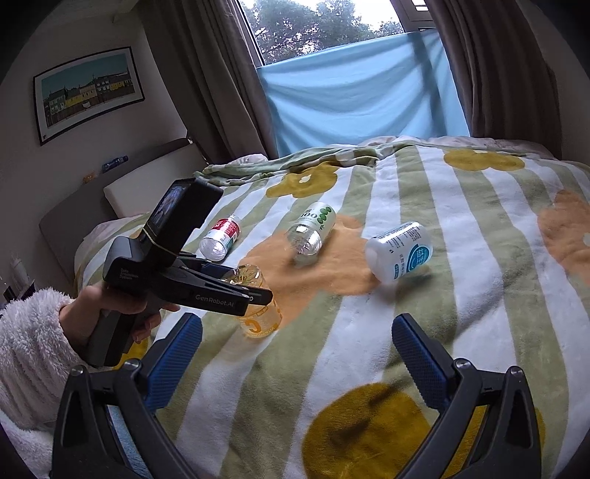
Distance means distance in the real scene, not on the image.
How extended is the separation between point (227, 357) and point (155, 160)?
120.8cm

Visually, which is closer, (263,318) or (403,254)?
(403,254)

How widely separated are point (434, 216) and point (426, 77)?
3.178 ft

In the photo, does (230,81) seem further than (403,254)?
Yes

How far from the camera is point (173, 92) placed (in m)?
1.05

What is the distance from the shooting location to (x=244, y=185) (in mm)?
879

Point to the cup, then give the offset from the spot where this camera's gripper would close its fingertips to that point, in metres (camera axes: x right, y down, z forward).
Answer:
(259,309), offset (-0.043, 0.032, 0.133)

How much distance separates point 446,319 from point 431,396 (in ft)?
0.55

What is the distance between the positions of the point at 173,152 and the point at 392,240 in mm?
1317

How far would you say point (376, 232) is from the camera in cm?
37.7

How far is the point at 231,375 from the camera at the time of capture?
229 millimetres

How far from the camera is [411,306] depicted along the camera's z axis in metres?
0.23

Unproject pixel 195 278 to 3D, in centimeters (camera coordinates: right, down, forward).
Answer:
(-8.2, 2.2, 17.6)

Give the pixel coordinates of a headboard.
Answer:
(70, 212)

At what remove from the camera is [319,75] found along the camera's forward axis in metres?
0.94

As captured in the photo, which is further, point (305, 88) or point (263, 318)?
point (305, 88)

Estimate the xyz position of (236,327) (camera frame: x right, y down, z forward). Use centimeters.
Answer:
(-8.3, 10.7, 30.3)

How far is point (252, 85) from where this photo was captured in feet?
3.15

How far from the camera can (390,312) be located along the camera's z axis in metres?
0.23
